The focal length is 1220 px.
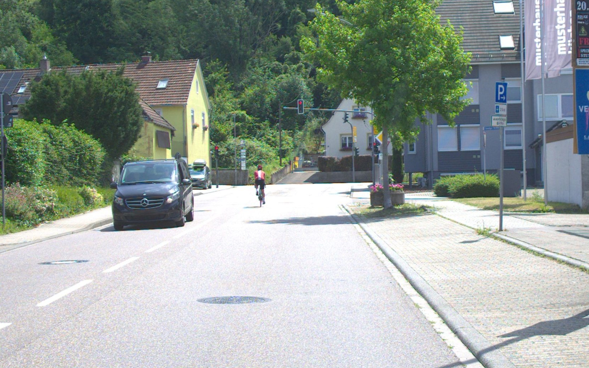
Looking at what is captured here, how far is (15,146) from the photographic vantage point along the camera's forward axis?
32.1m

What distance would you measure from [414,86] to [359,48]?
7.60ft

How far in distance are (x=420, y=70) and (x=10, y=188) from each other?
40.6 ft

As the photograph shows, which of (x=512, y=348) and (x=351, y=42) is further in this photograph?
(x=351, y=42)

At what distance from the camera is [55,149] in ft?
140

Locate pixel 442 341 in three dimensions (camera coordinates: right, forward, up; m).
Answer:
(1.31, 10.79, -1.39)

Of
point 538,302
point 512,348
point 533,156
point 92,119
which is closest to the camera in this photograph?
point 512,348

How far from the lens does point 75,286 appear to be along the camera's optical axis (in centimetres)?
1569

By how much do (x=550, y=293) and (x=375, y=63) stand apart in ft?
74.6

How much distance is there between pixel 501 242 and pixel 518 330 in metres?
11.5

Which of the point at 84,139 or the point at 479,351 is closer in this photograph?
the point at 479,351

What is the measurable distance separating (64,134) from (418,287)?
30269 millimetres

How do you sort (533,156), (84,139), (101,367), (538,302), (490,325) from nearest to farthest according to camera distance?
(101,367), (490,325), (538,302), (84,139), (533,156)

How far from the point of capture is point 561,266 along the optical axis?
17.1m

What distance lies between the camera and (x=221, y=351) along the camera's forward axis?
10.2 m

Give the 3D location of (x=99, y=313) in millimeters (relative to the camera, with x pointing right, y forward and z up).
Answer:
(-2014, 12640, -1329)

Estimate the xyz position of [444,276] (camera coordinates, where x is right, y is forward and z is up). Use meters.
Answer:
(2.05, 16.66, -1.26)

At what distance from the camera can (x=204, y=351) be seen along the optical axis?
1025 cm

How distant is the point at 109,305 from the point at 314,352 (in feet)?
13.0

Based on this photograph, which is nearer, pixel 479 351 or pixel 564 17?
pixel 479 351

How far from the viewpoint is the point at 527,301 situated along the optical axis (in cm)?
1334

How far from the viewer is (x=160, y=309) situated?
1319 centimetres

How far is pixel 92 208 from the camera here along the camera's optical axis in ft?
140
